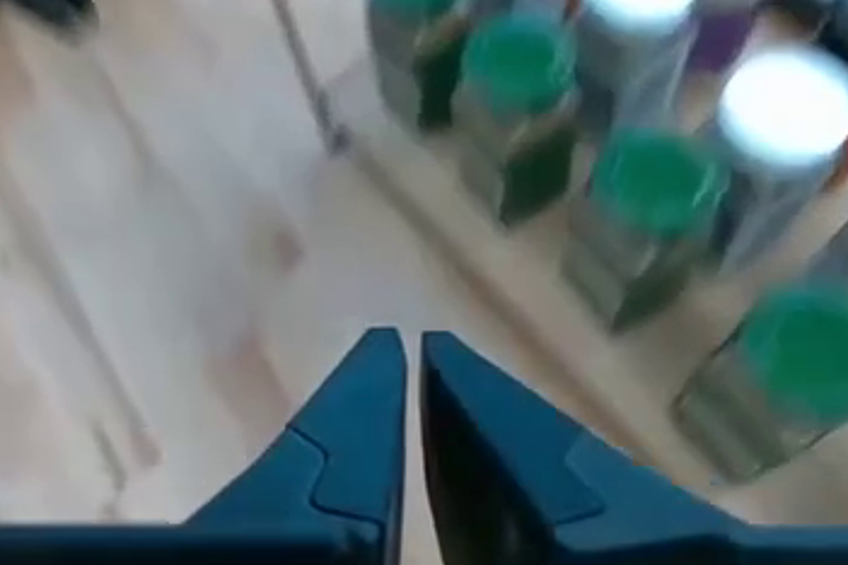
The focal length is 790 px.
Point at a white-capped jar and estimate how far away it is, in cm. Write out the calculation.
Position in the image: (793, 95)
Edges: (709, 124), (819, 184)
Span in pixels = √((819 - 709)² + (184 - 124)²) = 125 px
Actual span ≈ 4.4 cm
Depth = focal length × actual span / span in pixels = 790 × 4.4 / 125 = 27.8 cm
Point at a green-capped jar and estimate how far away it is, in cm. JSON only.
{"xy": [513, 102], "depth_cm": 31.0}
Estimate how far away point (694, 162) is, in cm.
29.6
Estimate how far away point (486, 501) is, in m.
0.071
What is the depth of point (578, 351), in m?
0.399
